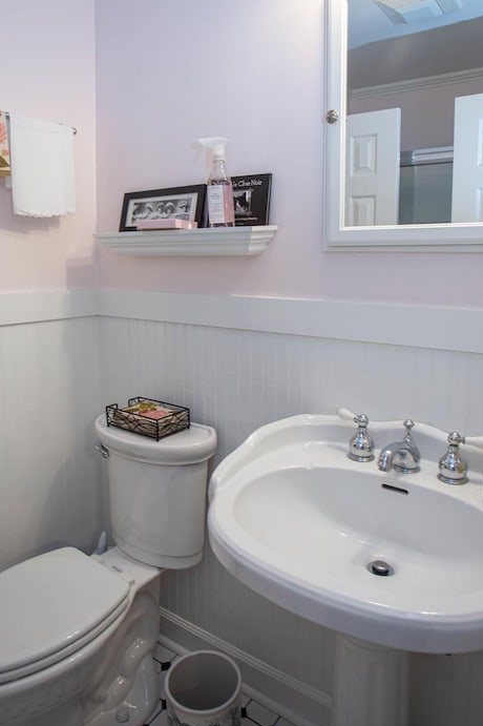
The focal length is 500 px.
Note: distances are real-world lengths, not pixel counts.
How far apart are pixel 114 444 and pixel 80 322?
47cm

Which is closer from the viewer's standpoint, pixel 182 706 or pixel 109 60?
pixel 182 706

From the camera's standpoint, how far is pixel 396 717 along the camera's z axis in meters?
1.03

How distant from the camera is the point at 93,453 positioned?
1.77m

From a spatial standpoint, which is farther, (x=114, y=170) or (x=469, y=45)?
(x=114, y=170)

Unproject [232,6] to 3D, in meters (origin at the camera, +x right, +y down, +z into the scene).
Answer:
(-0.02, -0.93, 1.22)

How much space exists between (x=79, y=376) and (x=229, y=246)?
750 millimetres

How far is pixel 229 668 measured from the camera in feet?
4.46

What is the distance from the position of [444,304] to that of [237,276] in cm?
53

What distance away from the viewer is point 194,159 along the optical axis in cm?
137

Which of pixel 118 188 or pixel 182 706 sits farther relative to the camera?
pixel 118 188

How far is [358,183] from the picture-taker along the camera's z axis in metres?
1.10

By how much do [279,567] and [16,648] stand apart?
0.67 m

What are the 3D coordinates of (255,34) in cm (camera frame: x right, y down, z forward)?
(4, -83, 119)

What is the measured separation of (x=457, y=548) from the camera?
0.96 metres

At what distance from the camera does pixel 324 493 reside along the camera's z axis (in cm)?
109

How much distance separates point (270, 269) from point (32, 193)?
2.28 feet

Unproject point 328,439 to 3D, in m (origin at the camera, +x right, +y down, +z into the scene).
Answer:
(0.20, 0.17, 1.19)

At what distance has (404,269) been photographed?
1082 millimetres

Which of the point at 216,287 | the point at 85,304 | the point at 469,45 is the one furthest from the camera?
the point at 85,304

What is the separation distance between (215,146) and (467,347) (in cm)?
75

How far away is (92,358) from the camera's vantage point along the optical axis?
1.71 m

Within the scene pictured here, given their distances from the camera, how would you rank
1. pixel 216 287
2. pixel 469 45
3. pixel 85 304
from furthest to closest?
pixel 85 304
pixel 216 287
pixel 469 45
